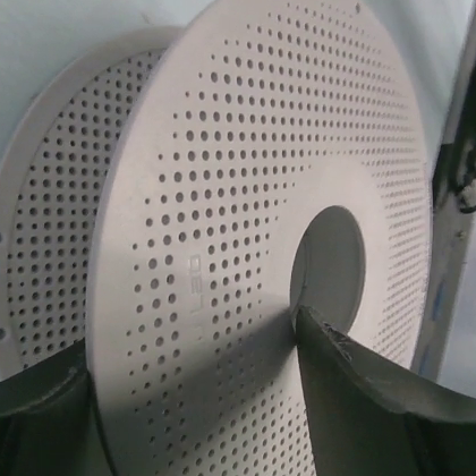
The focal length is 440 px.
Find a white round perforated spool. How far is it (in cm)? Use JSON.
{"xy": [53, 168], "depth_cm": 14.8}
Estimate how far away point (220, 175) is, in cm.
11.4
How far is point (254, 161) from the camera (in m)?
0.122
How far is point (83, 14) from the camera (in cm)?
15.0
